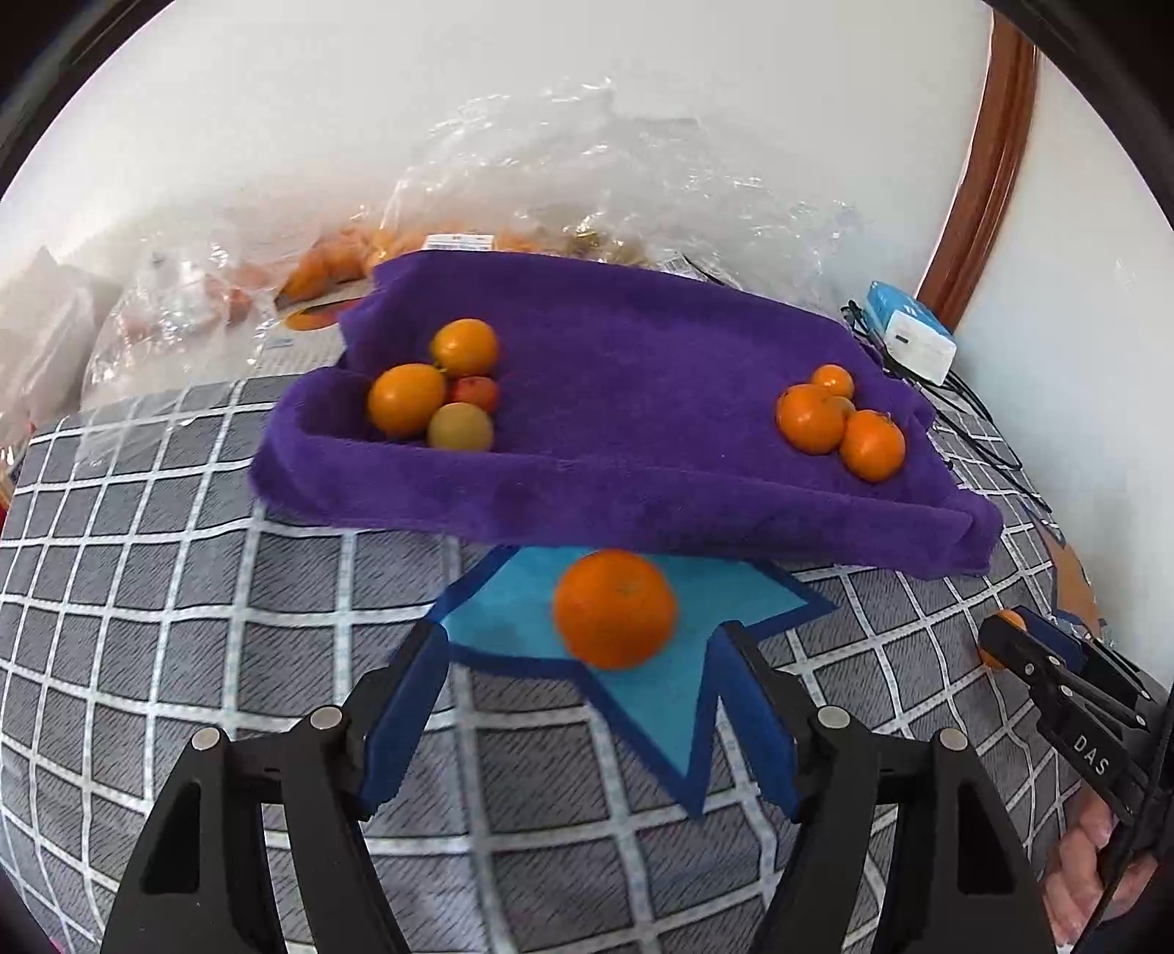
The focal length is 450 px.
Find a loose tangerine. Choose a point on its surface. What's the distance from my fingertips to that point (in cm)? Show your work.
Where the fingertips would meet: pixel (579, 627), depth: about 13.1 cm
Loose tangerine: pixel (615, 610), depth: about 13.0 cm
Forward = object depth - fingertip depth = 13.0 - 13.1 = -0.1 cm
Right of the fingertips: about 1.1 cm
Down from the fingertips: about -0.5 cm
Total distance = sqrt(forward^2 + right^2 + down^2) = sqrt((-0.1)^2 + 1.1^2 + (-0.5)^2) = 1.2 cm
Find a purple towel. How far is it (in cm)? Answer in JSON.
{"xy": [624, 382], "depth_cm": 24.0}
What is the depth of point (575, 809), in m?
0.111
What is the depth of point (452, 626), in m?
0.143
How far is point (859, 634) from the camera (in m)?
0.164
